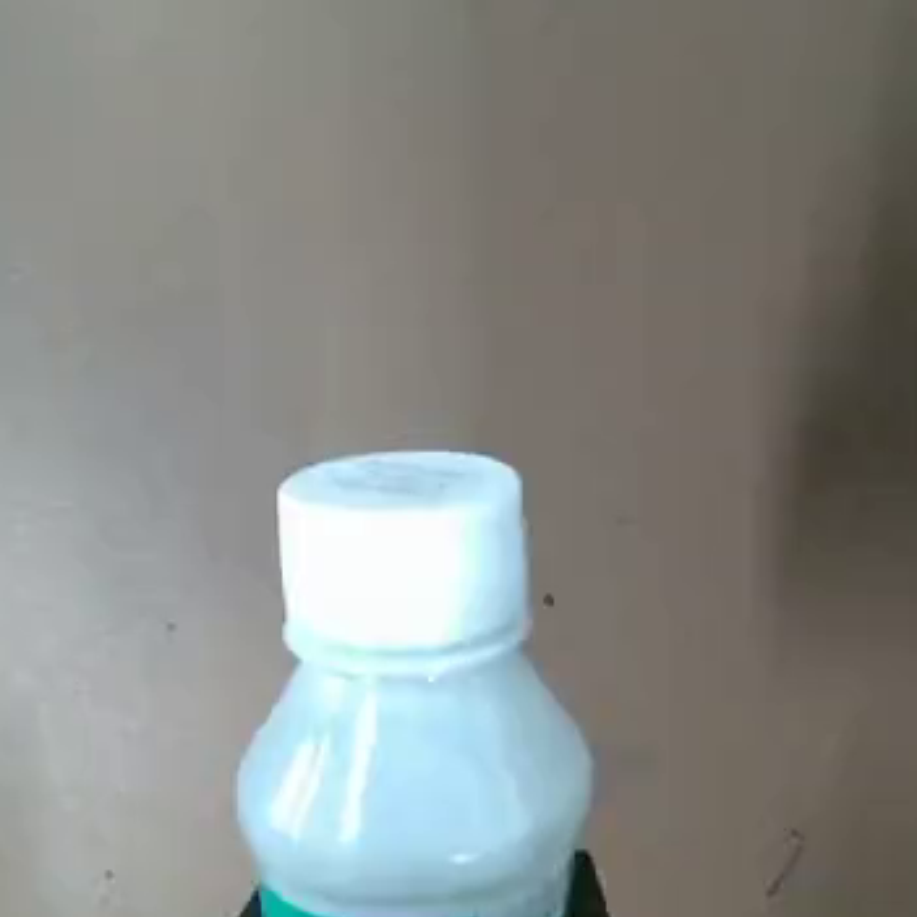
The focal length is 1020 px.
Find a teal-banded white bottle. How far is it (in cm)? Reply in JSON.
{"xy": [414, 795], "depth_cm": 10.9}
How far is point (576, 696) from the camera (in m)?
0.268
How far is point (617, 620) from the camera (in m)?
0.263
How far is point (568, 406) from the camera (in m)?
0.251
